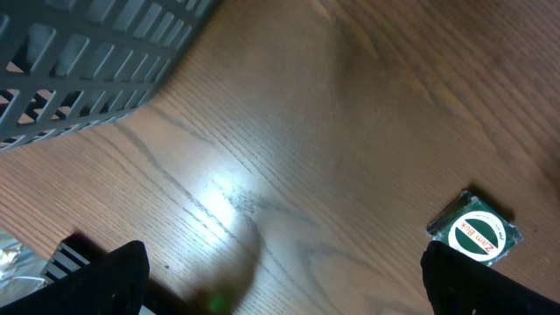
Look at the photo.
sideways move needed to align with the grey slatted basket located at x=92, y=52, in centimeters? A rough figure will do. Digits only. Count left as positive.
+11
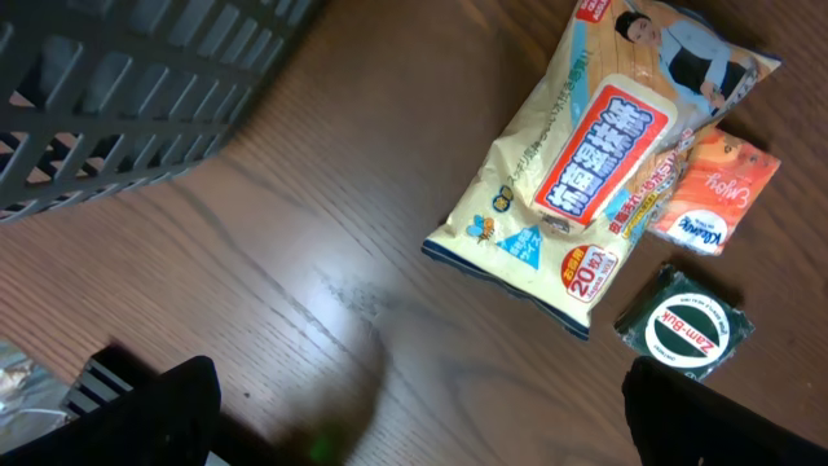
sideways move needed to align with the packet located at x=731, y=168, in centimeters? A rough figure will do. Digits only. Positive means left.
-20
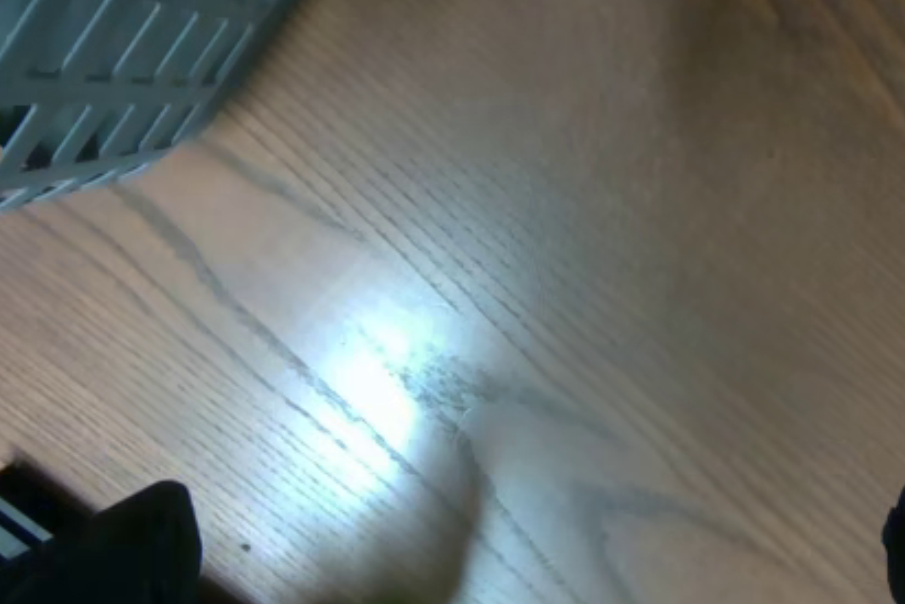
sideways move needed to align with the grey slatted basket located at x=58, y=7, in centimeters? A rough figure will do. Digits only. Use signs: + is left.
+11
